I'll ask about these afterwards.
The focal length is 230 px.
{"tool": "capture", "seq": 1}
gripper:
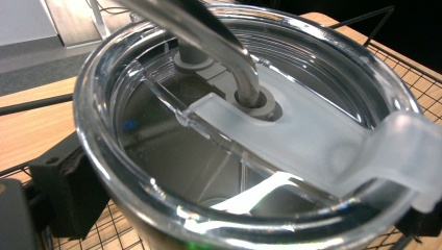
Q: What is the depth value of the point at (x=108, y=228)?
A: 0.6 feet
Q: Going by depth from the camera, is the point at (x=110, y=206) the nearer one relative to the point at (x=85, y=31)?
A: Yes
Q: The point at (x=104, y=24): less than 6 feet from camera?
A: Yes
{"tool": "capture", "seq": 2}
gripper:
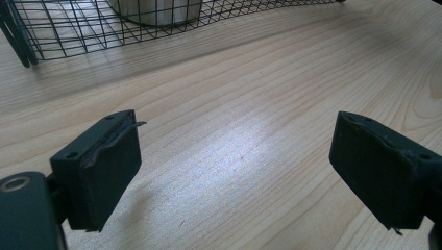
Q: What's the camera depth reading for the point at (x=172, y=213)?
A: 0.4 feet
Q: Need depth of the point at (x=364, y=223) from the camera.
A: 0.4 feet
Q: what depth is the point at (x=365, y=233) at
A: 0.4 feet
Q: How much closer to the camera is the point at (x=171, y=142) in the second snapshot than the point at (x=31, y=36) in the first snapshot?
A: 3.8 feet
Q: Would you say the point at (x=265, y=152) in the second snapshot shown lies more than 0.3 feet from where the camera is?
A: Yes
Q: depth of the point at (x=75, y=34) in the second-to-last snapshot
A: 4.8 feet
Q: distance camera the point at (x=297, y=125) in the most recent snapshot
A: 0.5 feet
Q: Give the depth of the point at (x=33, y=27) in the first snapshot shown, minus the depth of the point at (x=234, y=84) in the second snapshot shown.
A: 3.6 feet
